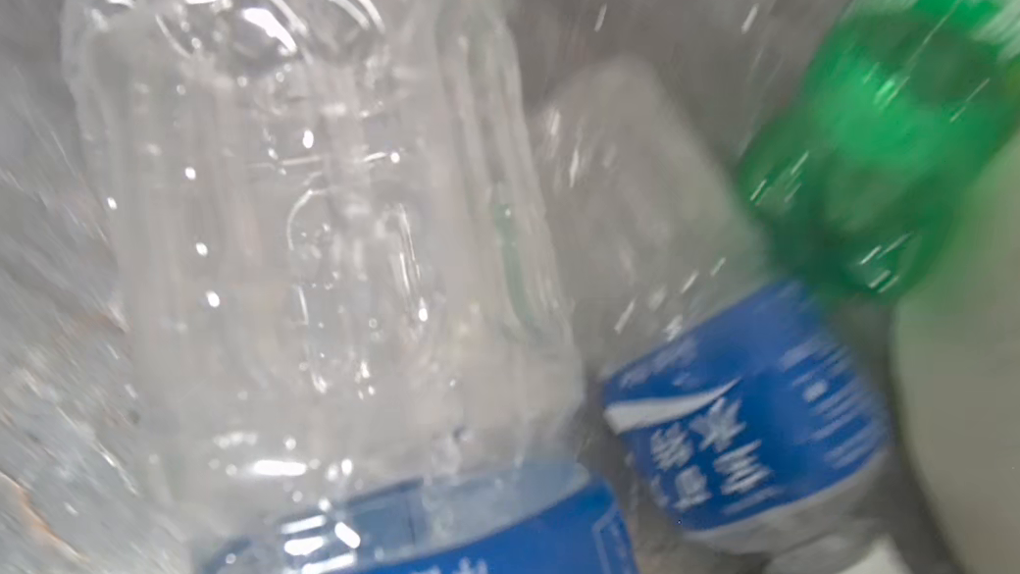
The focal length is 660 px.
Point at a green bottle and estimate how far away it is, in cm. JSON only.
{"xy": [929, 69], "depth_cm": 18.7}
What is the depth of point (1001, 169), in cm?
19.4
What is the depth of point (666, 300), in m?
0.17
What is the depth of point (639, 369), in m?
0.18
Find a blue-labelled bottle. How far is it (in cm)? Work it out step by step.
Pixel: (745, 416)
Edge pixels: (621, 437), (814, 305)
Size in the image = sqrt((814 - 621)**2 + (437 - 305)**2) = 234 px
Physical size ~ 6.0 cm
Distance from the camera = focal length * physical size / size in the image = 660 * 6.0 / 234 = 16.9 cm
